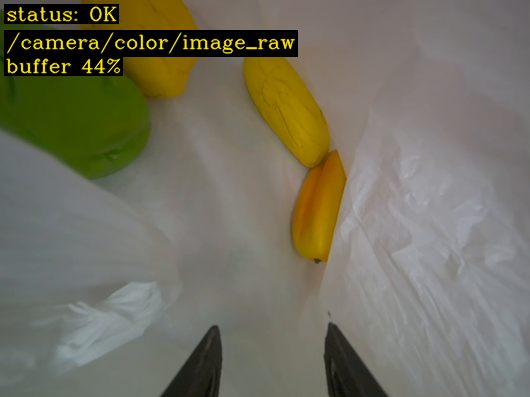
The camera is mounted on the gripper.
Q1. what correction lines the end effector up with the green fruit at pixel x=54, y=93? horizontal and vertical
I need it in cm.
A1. 10.0 centimeters left, 8.7 centimeters up

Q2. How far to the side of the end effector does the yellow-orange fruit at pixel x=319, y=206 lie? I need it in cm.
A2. 4.6 centimeters right

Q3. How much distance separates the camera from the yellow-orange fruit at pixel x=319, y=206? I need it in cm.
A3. roughly 20.7 centimeters

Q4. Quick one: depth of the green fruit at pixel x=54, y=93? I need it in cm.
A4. roughly 10.3 centimeters

